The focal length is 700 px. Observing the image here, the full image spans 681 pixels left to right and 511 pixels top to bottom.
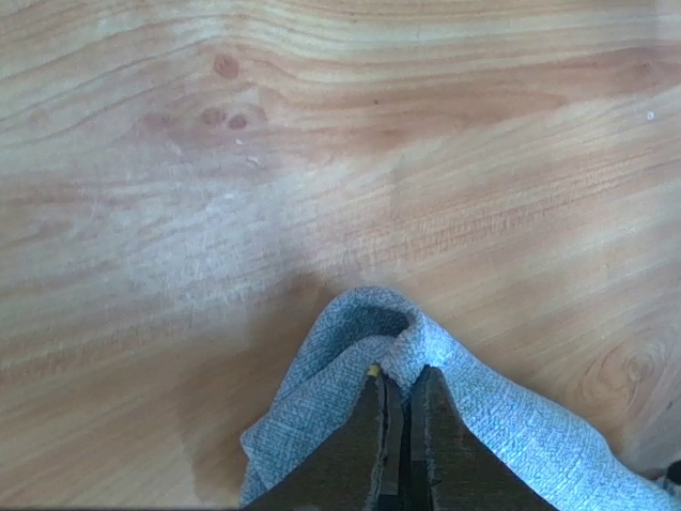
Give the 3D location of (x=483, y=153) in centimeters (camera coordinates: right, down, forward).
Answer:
(3.9, -2.8, 18.8)

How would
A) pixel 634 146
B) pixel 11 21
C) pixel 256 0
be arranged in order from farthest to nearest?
pixel 634 146
pixel 256 0
pixel 11 21

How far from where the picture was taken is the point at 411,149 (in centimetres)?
17.6

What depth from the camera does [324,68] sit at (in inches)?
6.37

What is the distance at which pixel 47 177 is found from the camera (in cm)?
13.5

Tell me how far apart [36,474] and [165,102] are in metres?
0.077

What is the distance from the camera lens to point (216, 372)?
6.07 inches

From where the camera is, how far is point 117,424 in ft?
0.473

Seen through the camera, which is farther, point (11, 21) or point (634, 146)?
point (634, 146)

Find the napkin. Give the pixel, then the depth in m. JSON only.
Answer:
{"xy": [520, 428], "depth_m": 0.171}

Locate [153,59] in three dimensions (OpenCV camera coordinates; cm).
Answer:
(-3.6, -3.8, 14.3)

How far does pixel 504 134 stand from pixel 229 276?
87mm

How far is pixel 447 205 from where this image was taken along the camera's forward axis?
18.3cm

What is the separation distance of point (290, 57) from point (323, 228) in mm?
39

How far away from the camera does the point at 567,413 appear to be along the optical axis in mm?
186

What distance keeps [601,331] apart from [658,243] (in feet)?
0.132

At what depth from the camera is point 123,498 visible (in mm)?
146

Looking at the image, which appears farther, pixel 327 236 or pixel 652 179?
pixel 652 179
